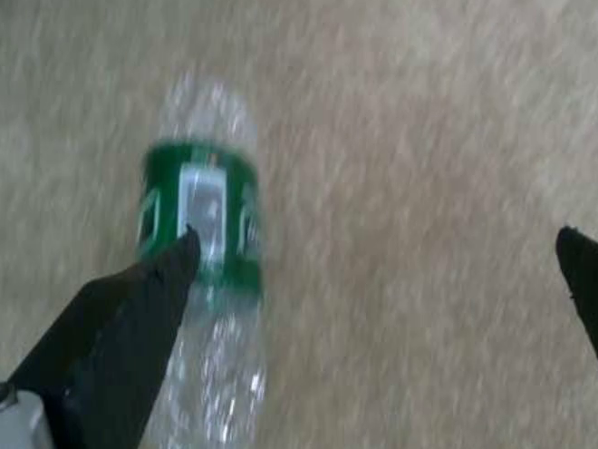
| nearer the camera, the surface at (91, 440) or the surface at (237, 15) | the surface at (91, 440) |
| nearer the camera, the surface at (388, 346) or the surface at (369, 141) | the surface at (388, 346) |
| nearer the camera, the surface at (292, 177) or the surface at (590, 301) | the surface at (590, 301) |
| the surface at (91, 440) to the surface at (590, 301) straight line | 11.6cm |
| estimated depth of the surface at (380, 340) | 27.8cm |
| Euclidean distance the surface at (237, 15) to the surface at (388, 346) | 23.9cm |
